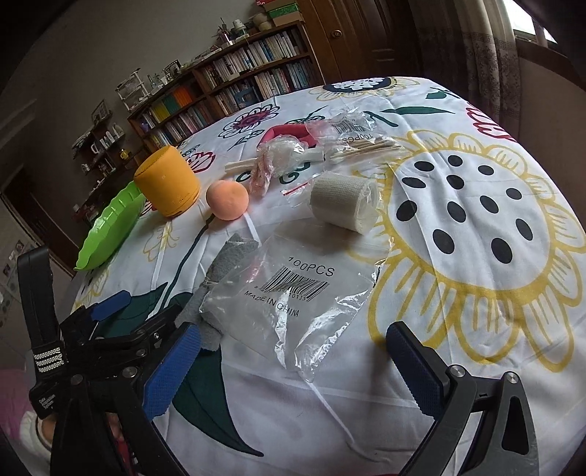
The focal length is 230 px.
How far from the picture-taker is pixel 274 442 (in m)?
0.094

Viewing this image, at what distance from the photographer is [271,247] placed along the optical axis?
0.176m

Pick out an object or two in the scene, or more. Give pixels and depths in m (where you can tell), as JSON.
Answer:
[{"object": "clear plastic bag", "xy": [293, 289]}, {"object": "cream bandage roll", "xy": [344, 203], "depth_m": 0.136}]

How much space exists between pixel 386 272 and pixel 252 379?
0.105 m

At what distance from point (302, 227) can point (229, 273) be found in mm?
68

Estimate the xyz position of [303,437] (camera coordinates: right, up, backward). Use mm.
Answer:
(5, -96, -93)

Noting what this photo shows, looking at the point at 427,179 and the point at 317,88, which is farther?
the point at 317,88

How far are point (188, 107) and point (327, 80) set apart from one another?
1.077m

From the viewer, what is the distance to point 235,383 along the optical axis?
12.2 cm

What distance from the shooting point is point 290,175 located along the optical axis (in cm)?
22.6

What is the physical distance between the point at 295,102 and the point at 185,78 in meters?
1.530

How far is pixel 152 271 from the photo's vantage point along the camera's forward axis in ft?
0.726

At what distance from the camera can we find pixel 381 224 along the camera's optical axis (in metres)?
0.153

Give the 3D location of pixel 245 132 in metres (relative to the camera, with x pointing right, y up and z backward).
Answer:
(-0.091, 0.233, -0.367)

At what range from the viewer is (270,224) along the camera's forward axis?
0.192 metres

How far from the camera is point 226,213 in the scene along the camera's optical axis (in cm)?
20.1

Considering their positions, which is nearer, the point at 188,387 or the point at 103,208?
the point at 188,387

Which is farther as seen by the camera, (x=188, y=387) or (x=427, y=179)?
(x=427, y=179)
